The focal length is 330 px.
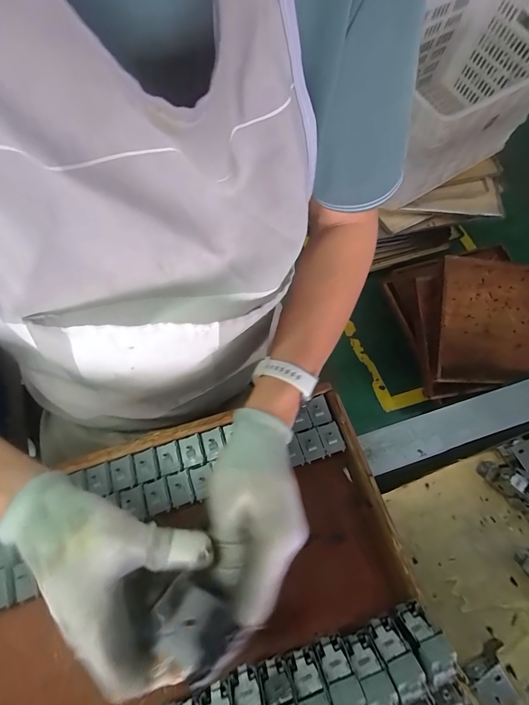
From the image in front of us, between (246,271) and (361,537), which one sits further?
(361,537)

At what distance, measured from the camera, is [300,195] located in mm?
220

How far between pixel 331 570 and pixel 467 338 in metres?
1.030

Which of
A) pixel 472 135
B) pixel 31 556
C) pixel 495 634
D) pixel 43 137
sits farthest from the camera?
pixel 472 135

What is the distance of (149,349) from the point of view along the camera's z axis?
24.9 cm

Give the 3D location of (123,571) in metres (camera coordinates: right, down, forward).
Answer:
(-0.090, 0.140, 0.208)

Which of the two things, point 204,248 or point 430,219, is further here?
point 430,219

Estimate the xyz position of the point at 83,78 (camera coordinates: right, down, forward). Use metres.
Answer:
(-0.073, -0.111, 0.132)

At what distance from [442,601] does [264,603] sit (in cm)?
24.1

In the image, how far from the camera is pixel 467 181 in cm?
105.6

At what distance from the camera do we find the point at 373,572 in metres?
0.311

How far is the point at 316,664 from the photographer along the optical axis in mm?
259

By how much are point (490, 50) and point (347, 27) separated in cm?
118.5

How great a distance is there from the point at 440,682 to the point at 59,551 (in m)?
0.286

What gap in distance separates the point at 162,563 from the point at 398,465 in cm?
28.1

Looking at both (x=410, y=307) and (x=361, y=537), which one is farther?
(x=410, y=307)

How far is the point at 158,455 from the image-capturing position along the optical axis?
33.7 centimetres

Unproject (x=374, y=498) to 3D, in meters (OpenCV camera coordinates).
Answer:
(0.108, 0.143, 0.320)

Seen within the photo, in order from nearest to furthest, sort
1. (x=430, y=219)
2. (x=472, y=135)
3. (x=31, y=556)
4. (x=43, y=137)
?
(x=43, y=137), (x=31, y=556), (x=472, y=135), (x=430, y=219)

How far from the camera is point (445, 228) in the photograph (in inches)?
49.79

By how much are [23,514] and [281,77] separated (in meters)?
0.302

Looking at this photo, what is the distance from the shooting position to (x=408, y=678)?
9.49 inches

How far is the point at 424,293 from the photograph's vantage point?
40.50 inches
